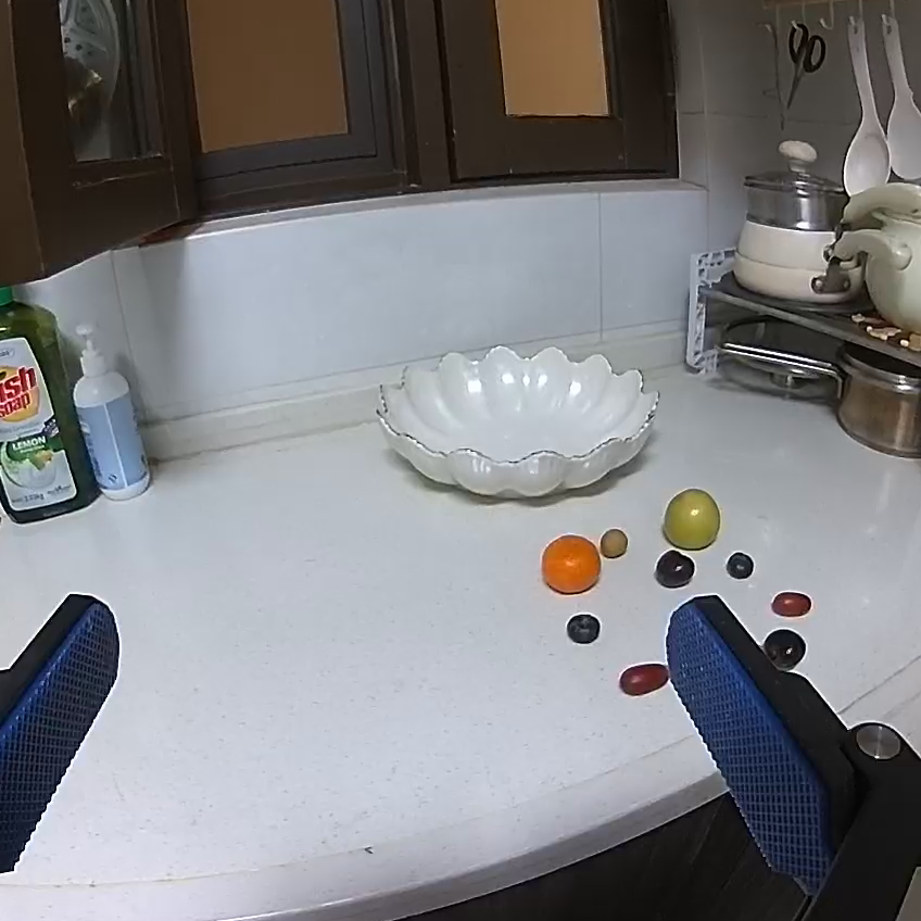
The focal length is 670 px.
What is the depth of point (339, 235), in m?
0.734
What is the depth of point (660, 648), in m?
0.405
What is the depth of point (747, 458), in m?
0.629
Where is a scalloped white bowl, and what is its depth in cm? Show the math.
Pixel: (499, 424)
Endpoints: (380, 422), (651, 422)
Size in the image = 651 − 380 = 271 px
Real size ≈ 27.3 cm
Depth = focal length × real size / size in the image = 670 × 27.3 / 271 = 67.5 cm
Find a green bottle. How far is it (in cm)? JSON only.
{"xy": [10, 351], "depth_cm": 57.3}
